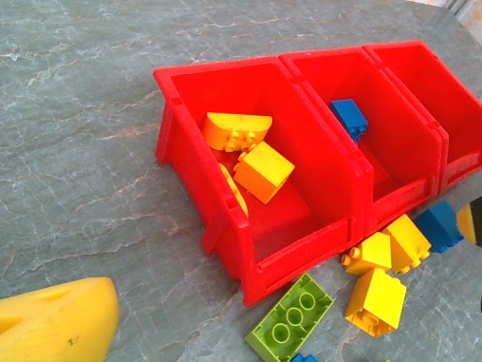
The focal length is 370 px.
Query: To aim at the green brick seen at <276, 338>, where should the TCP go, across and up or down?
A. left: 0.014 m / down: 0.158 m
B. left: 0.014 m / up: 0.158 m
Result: A.
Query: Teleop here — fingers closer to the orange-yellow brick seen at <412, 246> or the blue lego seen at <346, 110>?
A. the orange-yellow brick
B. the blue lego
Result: A.
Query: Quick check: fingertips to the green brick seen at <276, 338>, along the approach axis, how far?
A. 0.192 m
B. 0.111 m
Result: B.
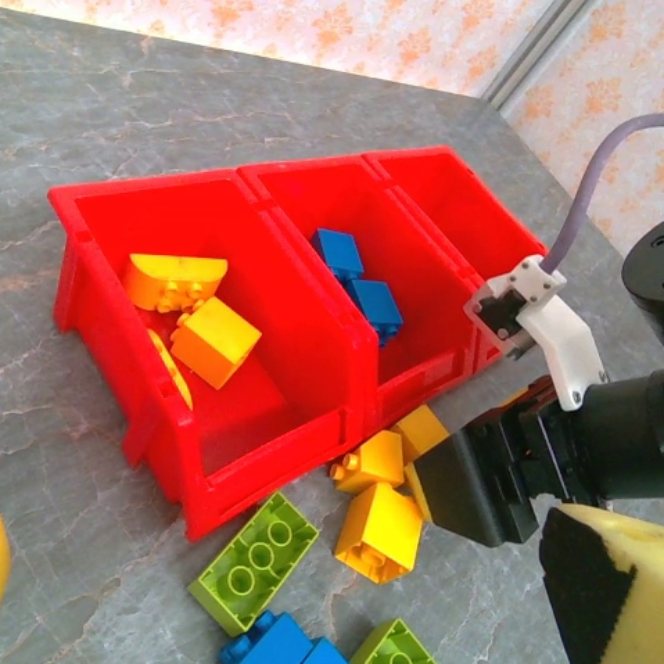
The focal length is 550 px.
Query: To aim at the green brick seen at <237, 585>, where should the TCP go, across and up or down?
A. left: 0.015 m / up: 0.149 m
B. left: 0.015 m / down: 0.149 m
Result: B.
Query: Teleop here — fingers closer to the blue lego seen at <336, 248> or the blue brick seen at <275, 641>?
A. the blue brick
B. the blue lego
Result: A.
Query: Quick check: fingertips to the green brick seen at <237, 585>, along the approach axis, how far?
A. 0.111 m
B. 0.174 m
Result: A.
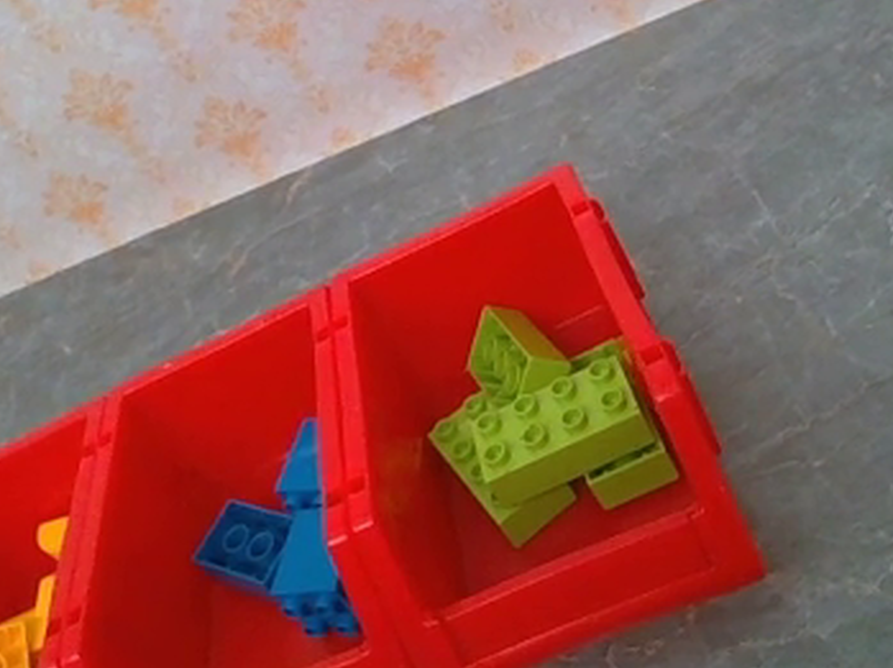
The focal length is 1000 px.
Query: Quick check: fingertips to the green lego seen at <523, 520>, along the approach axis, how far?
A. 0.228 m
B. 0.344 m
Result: A.
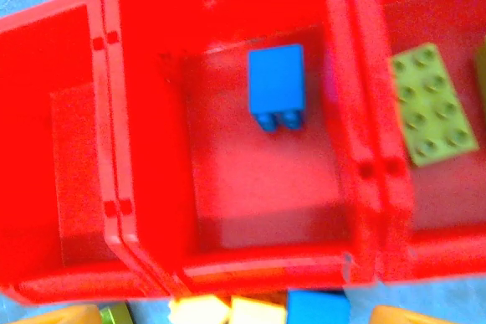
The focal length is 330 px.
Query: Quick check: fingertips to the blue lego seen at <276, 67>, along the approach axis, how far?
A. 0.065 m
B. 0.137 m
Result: B.
